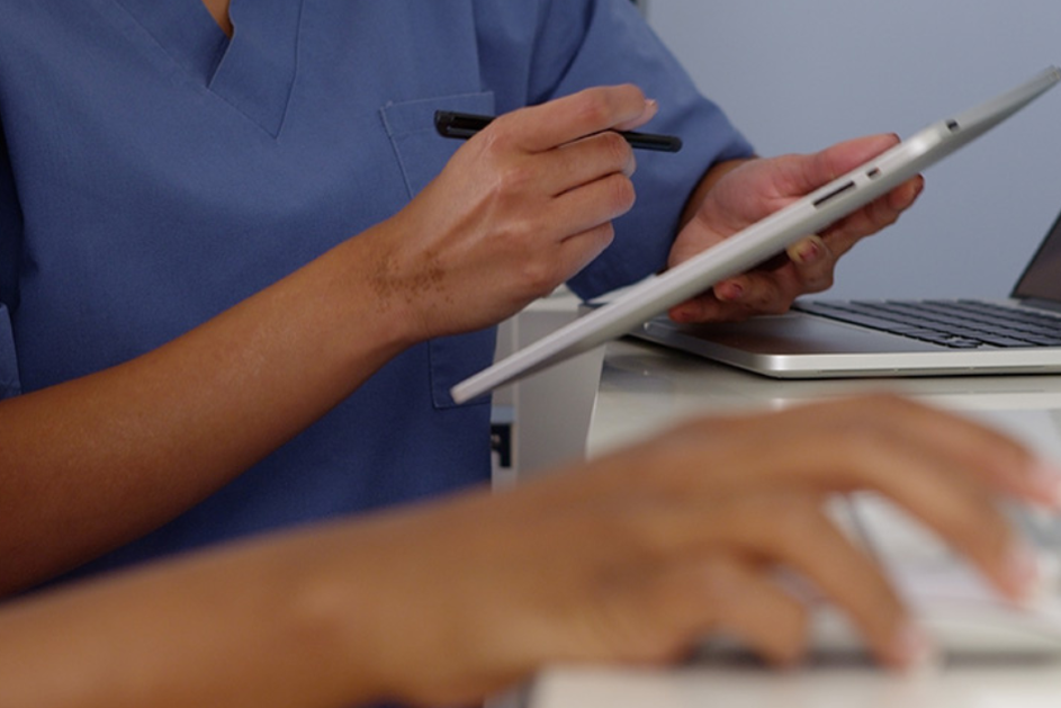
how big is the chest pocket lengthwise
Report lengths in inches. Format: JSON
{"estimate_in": 5.3}
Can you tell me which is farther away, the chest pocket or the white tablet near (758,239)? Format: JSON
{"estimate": "chest pocket"}
